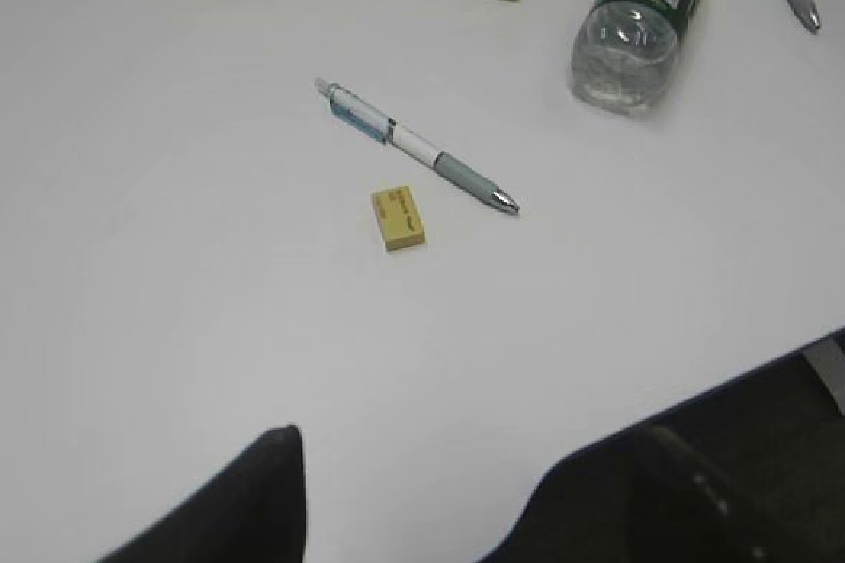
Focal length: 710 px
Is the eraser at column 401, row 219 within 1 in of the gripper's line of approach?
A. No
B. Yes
A

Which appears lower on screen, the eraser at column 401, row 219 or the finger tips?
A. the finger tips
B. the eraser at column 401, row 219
A

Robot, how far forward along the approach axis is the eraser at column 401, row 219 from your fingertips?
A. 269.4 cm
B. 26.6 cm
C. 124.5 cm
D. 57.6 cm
B

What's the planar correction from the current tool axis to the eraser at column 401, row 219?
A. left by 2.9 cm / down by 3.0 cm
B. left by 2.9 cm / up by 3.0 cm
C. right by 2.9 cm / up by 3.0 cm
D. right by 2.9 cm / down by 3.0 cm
A

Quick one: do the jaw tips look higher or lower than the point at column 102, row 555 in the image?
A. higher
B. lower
A

